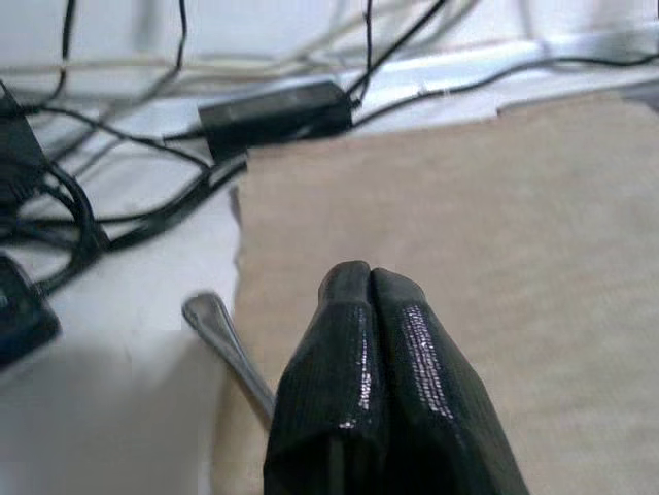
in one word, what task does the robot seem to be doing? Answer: reaching
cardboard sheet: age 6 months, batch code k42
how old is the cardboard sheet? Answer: the cardboard sheet is 6 months old.
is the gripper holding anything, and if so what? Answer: nothing that i can see
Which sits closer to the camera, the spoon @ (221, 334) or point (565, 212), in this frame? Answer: The spoon @ (221, 334).
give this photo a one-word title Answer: workbench
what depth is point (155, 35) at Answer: 366 millimeters.
